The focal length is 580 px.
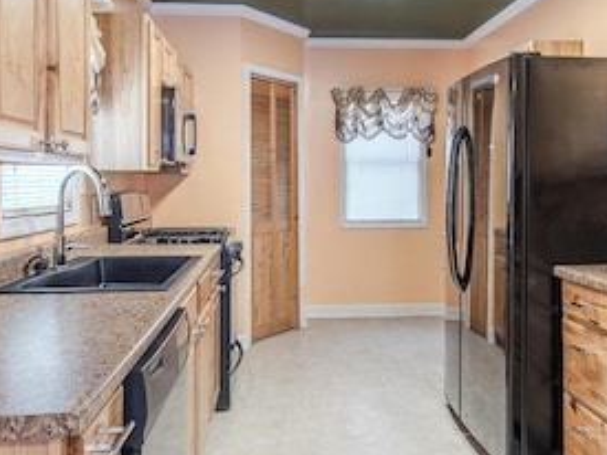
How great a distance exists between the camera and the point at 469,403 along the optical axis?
2937mm

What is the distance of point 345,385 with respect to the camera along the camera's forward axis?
371cm

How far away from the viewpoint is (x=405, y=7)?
4.31m

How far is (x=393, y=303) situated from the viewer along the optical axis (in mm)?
5500

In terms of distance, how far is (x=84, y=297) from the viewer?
5.86 ft

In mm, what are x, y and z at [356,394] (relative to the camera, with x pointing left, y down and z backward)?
(-325, 1001, -3566)

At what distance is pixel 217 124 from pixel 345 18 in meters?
1.39

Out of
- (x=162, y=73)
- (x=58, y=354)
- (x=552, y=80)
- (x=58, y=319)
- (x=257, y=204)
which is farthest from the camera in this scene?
(x=257, y=204)

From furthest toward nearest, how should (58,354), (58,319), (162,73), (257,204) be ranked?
(257,204) > (162,73) > (58,319) > (58,354)

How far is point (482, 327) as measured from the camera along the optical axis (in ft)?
9.01

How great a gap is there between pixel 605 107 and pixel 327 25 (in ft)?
9.79

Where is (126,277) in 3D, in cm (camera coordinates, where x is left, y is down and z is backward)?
(77, 21, -254)

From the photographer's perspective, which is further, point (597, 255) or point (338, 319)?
point (338, 319)

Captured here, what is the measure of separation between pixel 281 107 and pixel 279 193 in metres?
0.75

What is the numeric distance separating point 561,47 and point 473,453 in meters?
2.05

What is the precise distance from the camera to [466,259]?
2862 mm

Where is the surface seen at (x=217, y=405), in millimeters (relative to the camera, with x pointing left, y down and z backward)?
(486, 997, -3344)

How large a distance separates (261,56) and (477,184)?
8.25 feet

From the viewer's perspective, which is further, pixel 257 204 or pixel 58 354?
pixel 257 204

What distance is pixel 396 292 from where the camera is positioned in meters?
5.50

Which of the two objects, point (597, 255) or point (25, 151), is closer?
point (25, 151)

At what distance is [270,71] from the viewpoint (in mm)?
4698

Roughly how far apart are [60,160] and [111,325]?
753mm
